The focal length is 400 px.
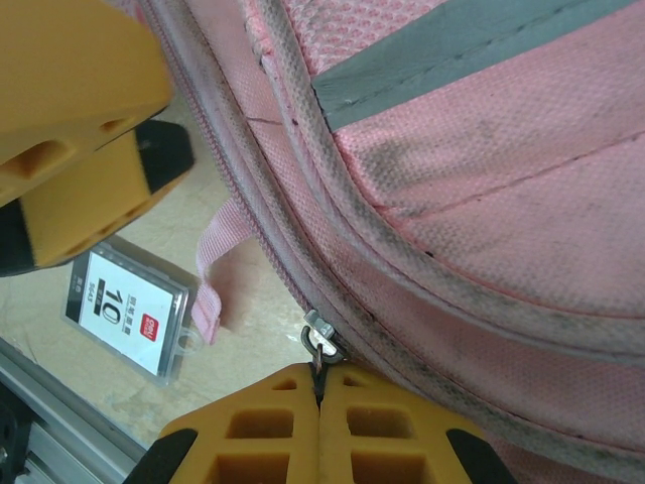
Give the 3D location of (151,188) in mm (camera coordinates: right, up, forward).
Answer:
(-57, 18, 135)

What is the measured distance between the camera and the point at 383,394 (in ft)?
0.245

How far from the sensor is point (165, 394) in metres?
0.215

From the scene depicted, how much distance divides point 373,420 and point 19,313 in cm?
30.1

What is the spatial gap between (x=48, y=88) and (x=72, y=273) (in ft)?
0.661

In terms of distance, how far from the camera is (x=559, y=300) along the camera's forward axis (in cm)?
8.7

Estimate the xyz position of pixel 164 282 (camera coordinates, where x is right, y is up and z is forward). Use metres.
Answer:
(-0.078, -0.022, 0.200)

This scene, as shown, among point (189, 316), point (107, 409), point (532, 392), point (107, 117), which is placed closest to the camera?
point (107, 117)

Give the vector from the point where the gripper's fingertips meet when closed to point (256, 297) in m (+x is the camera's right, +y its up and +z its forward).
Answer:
(-0.030, 0.007, 0.090)

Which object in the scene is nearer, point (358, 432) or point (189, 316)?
point (358, 432)

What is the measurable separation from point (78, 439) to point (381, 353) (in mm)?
261

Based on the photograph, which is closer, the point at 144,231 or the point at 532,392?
the point at 532,392

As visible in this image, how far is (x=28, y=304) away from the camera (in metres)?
0.270

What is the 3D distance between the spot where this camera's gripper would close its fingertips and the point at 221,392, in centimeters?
12.2

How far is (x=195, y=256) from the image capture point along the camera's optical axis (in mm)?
198

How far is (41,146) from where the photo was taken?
0.073 meters

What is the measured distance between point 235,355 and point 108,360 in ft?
0.320

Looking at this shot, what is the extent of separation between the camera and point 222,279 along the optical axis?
192mm

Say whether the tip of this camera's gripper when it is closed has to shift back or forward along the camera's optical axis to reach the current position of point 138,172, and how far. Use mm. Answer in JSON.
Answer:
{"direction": "forward", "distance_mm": 40}

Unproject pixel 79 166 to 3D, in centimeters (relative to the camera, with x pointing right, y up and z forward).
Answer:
(-8.0, 2.4, 13.0)

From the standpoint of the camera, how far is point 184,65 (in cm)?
10.4

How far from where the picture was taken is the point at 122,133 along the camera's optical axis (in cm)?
8.0

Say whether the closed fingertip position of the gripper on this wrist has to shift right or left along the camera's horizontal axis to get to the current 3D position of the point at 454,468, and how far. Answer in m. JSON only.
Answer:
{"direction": "right", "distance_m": 0.018}

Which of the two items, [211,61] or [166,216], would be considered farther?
[166,216]

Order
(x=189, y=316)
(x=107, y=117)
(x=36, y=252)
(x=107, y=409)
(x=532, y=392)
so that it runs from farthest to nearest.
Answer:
(x=107, y=409), (x=189, y=316), (x=36, y=252), (x=532, y=392), (x=107, y=117)

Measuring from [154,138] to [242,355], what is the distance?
0.351ft
